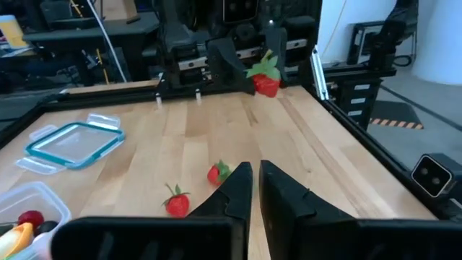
The lateral offset of the strawberry at column 177, row 203 from the gripper fingertips is 84 millimetres to the left.
For the arm to point straight at the strawberry at column 177, row 203, its up/down shift in the gripper's own frame is 136 millimetres down.
Only counting the approach direction, the strawberry at column 177, row 203 is forward of the fingertip plane by 159 millimetres.
